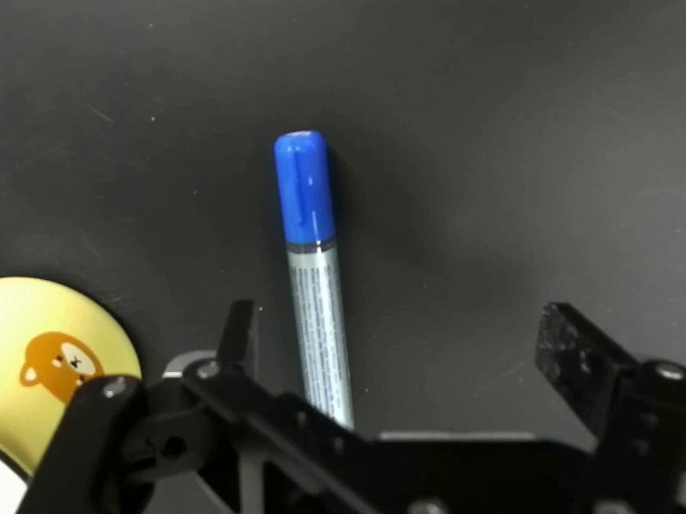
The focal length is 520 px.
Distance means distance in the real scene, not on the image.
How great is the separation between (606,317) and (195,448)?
17.1 centimetres

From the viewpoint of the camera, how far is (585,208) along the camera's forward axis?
0.197 metres

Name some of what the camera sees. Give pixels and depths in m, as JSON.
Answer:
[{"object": "marker", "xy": [320, 313], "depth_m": 0.185}]

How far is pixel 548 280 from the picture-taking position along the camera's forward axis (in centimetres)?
20.8

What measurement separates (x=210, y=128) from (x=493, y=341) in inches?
5.45

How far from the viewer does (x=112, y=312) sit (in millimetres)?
206

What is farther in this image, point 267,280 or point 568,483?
point 267,280

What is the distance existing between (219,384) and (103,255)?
4.47 inches

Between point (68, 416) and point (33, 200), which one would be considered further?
point (33, 200)

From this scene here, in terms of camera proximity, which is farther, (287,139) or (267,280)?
(267,280)

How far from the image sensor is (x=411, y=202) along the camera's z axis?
194 millimetres

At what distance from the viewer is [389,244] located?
0.200 m

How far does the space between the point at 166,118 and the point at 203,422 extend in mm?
111

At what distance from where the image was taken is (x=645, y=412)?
0.322ft

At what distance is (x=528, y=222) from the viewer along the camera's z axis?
7.81 inches

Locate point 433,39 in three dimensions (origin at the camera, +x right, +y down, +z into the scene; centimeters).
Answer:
(2.9, -7.0, 17.2)

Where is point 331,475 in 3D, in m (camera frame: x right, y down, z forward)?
(-0.002, 0.033, 0.078)

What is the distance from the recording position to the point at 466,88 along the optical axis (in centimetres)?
17.8
